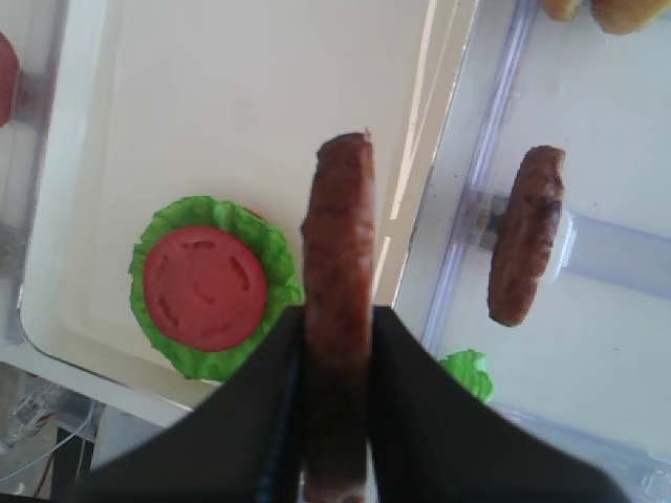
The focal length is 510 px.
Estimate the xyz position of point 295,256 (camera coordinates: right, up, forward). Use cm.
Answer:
(-2.9, -1.4, 33.7)

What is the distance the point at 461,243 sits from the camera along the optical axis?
31.4 cm

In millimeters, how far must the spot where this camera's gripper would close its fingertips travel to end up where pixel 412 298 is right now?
208

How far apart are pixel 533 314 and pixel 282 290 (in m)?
0.153

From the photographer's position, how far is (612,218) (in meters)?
0.294

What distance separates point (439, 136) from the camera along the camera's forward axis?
30.9 centimetres

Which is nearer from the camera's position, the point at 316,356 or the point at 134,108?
the point at 316,356

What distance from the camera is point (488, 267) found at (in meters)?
0.313

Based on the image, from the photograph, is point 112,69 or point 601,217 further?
point 112,69

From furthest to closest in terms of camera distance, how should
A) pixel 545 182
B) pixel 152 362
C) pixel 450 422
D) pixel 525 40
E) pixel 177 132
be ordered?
pixel 152 362 > pixel 177 132 > pixel 525 40 > pixel 545 182 > pixel 450 422

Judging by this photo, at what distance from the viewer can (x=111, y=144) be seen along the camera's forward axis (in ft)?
1.176

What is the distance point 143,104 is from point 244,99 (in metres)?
0.074

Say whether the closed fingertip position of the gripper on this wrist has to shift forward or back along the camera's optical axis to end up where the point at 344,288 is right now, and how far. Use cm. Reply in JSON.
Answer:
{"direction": "back", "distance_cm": 3.0}

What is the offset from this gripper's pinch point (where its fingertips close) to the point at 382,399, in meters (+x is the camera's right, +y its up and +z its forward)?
(0.008, -0.005, -0.029)

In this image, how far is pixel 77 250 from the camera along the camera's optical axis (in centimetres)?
37.5

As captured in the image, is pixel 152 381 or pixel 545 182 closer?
pixel 545 182

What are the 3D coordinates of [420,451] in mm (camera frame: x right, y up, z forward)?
(10, -26, 63)

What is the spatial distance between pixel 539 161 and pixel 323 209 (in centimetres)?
16.8

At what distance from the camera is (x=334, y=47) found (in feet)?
1.037

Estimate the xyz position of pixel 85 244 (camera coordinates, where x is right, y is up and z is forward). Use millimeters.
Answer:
(-183, -7, 373)

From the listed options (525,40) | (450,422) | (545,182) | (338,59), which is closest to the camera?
(450,422)

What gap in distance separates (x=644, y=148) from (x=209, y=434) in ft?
0.976

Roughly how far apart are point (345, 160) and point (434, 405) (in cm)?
4.8

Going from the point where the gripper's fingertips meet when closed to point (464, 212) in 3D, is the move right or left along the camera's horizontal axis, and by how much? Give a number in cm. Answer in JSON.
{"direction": "right", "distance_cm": 7.8}

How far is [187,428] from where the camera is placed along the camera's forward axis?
6.9 centimetres

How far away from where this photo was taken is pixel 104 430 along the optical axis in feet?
2.252

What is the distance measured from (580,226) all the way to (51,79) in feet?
1.180
